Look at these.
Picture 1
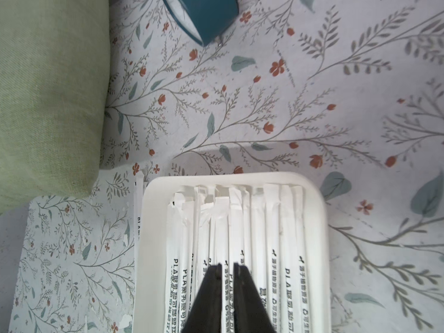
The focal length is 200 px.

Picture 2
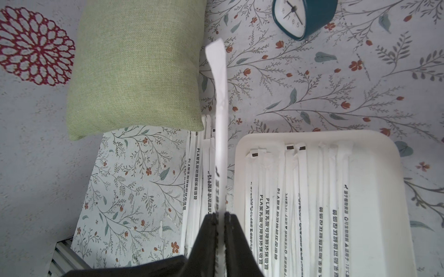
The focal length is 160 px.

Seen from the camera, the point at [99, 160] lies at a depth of 18.4 in.
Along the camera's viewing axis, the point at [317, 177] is 8.9 in out.
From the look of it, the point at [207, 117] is 12.9 in from the camera.
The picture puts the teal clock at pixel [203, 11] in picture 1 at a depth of 8.0 in.
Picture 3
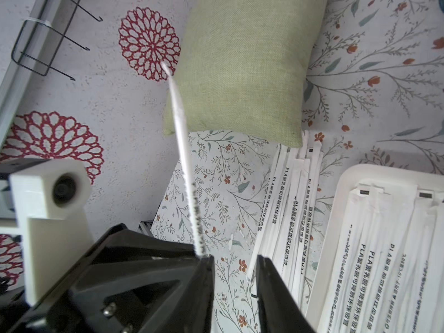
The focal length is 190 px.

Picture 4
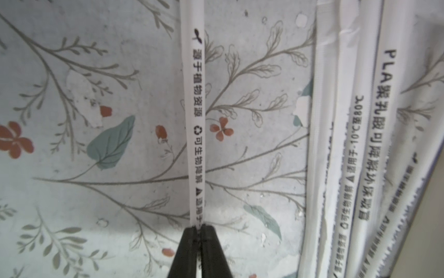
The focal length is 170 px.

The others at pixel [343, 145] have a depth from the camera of 4.1 in.
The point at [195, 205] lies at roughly 3.7 in from the camera.
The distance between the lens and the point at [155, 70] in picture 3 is 22.1 in.
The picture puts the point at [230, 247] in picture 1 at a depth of 8.1 in.
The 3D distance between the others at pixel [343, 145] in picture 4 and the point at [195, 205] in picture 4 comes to 3.4 in.
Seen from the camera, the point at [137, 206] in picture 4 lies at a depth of 3.7 in.
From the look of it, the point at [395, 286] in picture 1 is 5.5 in from the camera.
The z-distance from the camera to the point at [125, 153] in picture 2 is 16.8 in.
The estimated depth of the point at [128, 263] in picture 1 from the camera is 11.4 in.
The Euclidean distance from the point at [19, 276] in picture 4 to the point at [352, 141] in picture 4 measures 8.1 in.
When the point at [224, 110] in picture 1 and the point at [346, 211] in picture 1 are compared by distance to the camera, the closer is the point at [346, 211] in picture 1.
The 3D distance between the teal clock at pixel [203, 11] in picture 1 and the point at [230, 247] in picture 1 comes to 9.0 in.
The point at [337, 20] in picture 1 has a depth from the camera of 7.2 in.
